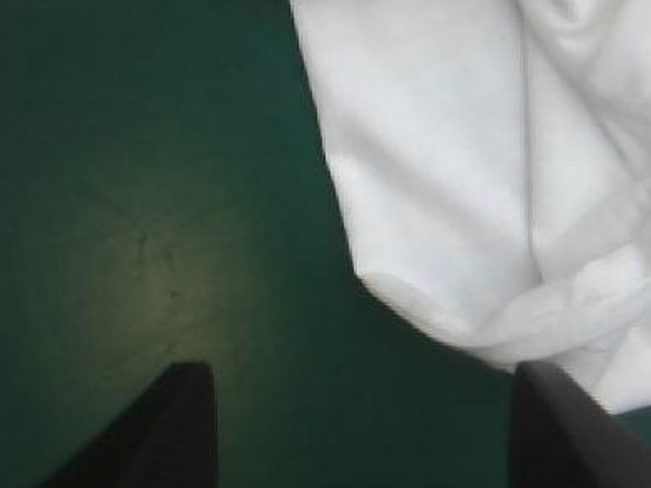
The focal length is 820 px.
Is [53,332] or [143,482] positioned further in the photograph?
[53,332]

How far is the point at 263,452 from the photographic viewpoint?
23.3 cm

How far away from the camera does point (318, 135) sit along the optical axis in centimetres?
21.7

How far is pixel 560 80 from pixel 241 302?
103mm

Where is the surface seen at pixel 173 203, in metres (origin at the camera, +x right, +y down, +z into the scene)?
(-0.041, -0.011, 0.226)

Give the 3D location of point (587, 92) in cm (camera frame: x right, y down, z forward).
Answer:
(6.4, -3.7, 19.8)

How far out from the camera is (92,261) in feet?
0.764

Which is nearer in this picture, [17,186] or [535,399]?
[535,399]

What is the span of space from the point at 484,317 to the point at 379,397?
0.121 feet

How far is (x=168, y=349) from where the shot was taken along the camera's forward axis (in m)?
0.233

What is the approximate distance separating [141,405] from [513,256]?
0.428ft

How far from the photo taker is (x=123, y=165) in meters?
0.227

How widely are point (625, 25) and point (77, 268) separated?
158 millimetres

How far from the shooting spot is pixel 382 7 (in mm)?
209

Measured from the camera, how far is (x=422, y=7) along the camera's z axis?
20.8cm

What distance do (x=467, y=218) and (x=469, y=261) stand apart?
0.45 inches

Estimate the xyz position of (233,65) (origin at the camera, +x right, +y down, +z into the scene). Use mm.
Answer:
(-25, -48, 218)

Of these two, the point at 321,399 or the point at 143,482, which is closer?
the point at 143,482

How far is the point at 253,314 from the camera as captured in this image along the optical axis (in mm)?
227

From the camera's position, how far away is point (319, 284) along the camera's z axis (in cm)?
22.3

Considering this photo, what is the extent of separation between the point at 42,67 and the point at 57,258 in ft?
0.173
